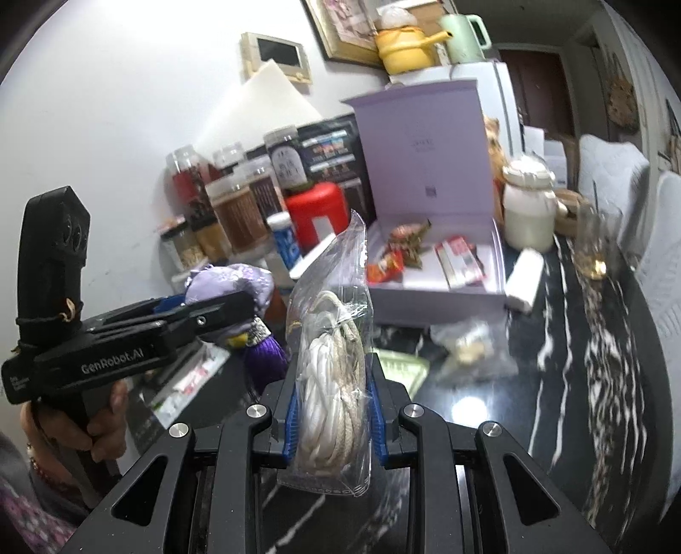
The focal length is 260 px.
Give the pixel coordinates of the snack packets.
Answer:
(392, 264)

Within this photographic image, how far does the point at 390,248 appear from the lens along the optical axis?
0.425m

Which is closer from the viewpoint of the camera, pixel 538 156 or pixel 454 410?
pixel 454 410

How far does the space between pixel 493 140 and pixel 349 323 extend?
415 mm

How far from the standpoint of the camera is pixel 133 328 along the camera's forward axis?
8.7 centimetres

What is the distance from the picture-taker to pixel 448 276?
357mm

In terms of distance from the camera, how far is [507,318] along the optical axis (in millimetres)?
274

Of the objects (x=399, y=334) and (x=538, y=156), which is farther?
(x=538, y=156)

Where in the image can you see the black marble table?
(596,341)

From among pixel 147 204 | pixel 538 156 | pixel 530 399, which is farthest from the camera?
pixel 538 156

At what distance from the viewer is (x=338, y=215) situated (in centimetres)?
41.2

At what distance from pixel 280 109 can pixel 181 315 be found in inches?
24.15

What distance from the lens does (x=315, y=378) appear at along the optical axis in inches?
3.70

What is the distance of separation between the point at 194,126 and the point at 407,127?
16.11 inches

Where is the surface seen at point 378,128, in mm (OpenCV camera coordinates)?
(75, -284, 390)

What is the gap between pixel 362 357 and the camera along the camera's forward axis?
0.349 feet

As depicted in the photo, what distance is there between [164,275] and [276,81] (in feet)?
1.733

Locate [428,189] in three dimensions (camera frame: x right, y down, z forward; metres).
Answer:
(0.163, -0.176, 0.414)

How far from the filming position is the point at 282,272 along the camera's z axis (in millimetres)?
321
